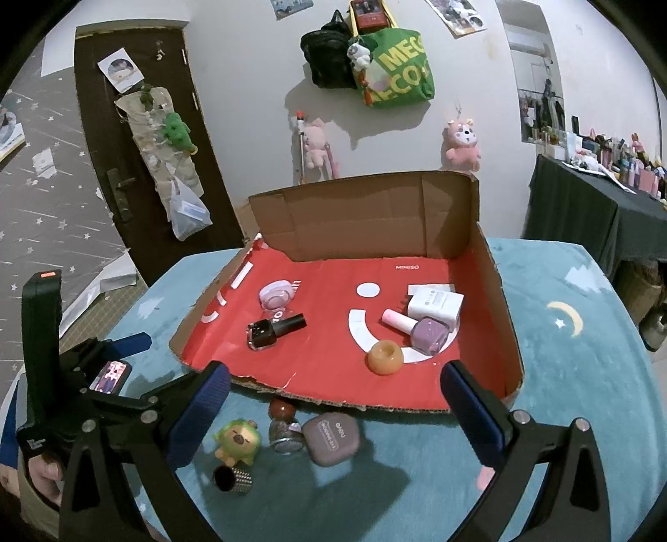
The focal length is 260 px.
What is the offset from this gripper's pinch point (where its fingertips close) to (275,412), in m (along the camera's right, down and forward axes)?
(-0.057, 0.081, 0.090)

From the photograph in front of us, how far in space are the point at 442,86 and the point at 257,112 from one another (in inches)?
38.62

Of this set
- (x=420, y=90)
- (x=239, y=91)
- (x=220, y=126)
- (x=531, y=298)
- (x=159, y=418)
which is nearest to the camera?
(x=159, y=418)

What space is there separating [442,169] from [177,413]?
137.3 cm

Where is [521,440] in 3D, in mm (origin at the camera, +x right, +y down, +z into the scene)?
(55, 44, 49)

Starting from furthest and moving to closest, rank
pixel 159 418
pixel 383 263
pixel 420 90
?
1. pixel 420 90
2. pixel 383 263
3. pixel 159 418

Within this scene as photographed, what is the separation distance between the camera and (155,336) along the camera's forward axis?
15.08 inches

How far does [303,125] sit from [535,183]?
4.074 ft

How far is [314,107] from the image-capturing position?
1.061 m

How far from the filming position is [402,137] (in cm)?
107.0

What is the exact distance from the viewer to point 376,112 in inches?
39.95

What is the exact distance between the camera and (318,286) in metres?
0.390

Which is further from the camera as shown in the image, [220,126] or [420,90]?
[220,126]

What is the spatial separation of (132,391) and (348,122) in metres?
1.336

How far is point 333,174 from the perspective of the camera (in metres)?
1.236

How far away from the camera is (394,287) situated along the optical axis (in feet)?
1.169

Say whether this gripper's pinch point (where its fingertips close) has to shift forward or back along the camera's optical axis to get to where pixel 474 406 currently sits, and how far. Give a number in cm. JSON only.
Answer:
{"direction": "back", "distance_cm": 5.7}

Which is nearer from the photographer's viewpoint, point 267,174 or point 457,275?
point 457,275

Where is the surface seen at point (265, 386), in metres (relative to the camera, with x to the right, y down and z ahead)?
(-0.069, 0.098, 0.237)

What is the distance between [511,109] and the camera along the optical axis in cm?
77.8

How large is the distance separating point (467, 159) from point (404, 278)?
992mm

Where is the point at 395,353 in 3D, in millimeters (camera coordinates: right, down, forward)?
(61, 64, 245)

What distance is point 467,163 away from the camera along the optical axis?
98.6 centimetres

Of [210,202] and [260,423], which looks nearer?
[260,423]

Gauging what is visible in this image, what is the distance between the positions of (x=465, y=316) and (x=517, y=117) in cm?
125.7

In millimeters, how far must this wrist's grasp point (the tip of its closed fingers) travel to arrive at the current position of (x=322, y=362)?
155

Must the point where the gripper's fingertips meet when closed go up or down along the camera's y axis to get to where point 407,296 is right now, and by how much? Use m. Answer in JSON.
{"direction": "up", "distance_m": 0.027}
